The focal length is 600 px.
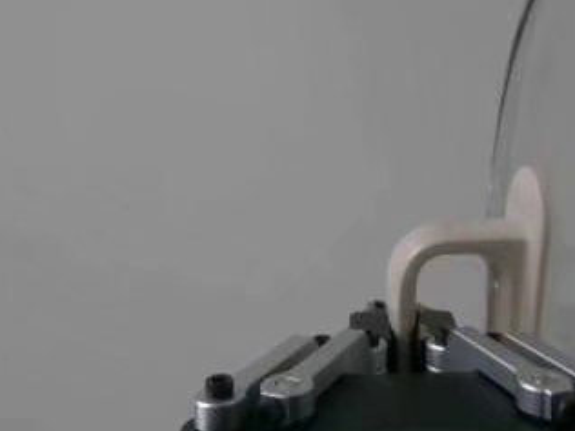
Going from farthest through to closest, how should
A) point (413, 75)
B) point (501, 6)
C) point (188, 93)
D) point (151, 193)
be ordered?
1. point (151, 193)
2. point (188, 93)
3. point (413, 75)
4. point (501, 6)

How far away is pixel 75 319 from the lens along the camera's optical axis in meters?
0.764

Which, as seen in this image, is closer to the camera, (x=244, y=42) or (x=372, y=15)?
(x=372, y=15)

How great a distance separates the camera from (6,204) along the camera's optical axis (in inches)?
29.42

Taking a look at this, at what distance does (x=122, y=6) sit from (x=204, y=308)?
0.341m

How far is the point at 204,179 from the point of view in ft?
2.185

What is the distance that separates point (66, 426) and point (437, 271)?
51.5 cm

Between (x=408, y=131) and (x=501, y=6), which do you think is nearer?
(x=501, y=6)

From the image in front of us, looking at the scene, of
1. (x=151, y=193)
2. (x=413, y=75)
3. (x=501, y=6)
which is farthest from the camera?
(x=151, y=193)

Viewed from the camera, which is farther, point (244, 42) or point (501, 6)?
point (244, 42)

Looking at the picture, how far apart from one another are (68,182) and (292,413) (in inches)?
24.16

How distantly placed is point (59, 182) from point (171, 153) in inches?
5.73

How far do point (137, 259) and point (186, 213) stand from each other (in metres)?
0.086

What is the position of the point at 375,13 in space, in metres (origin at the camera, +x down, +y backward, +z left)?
(-0.195, -0.562, -0.086)

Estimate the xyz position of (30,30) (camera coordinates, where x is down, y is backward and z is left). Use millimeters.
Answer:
(-201, -674, 276)

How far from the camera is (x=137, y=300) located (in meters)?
0.734

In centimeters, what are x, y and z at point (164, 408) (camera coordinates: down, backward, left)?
(23.3, -76.9, 14.6)

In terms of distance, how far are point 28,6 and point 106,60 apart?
0.103 metres

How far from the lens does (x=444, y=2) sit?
1.772ft

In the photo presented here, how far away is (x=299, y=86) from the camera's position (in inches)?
23.83

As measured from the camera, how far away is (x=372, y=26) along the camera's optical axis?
56.7 cm

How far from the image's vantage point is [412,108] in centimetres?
57.8

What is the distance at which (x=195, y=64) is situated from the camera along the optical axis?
2.069 ft
